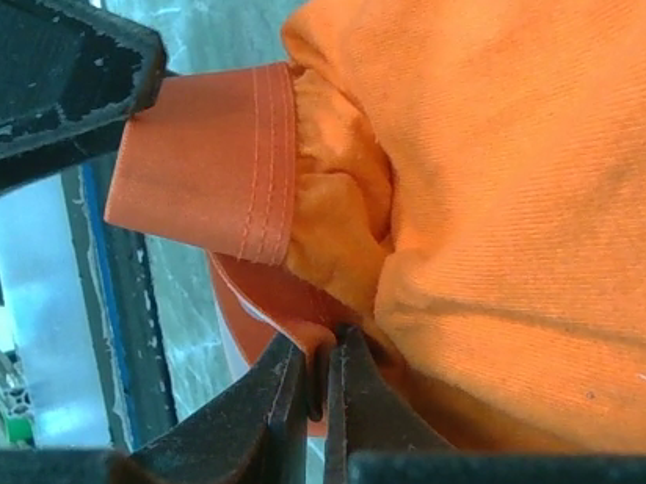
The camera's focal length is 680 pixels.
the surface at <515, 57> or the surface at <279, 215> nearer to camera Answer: The surface at <515, 57>.
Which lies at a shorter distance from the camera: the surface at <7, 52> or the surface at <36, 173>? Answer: The surface at <7, 52>.
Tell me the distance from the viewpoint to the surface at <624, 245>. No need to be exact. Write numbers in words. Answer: Eight centimetres.
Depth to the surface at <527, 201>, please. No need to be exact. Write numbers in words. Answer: Nine centimetres.
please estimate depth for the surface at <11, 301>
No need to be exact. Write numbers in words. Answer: Seventy-four centimetres.
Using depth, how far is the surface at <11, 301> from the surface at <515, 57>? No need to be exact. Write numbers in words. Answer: Seventy-five centimetres.
